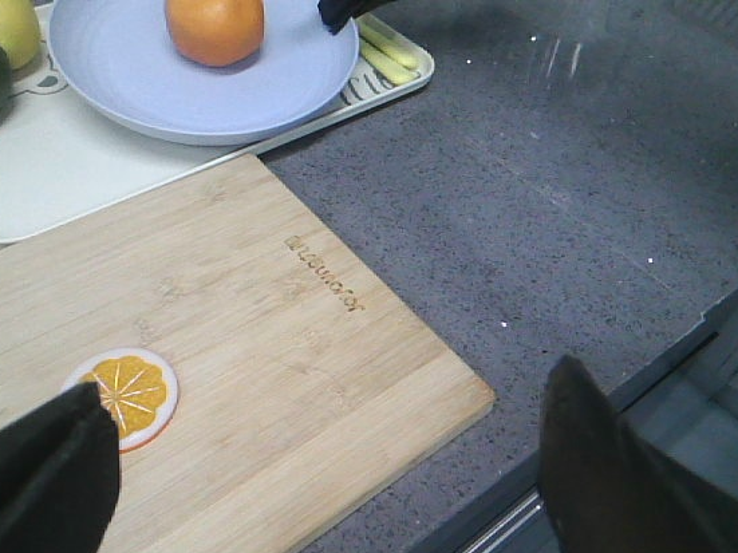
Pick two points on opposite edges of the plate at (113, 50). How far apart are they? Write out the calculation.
Physical size ≈ 20.9 cm
Edges: (62, 72), (350, 72)
Size in the image = 350 - 62 = 288 px
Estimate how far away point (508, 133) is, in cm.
51.0
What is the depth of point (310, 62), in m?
0.528
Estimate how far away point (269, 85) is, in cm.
52.4
